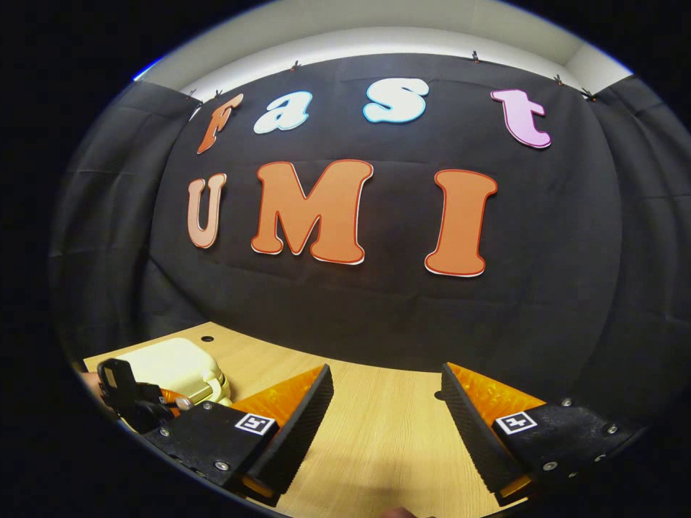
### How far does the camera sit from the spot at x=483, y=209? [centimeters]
Approximately 44.7 cm.

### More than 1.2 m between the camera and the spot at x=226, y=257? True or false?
False

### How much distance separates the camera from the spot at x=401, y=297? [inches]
Around 21.5 in.

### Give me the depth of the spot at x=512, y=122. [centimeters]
38.3 cm, roughly.

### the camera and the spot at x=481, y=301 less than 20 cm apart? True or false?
False

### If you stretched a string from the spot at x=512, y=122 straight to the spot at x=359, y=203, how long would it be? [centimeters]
Roughly 49.5 cm in a straight line.

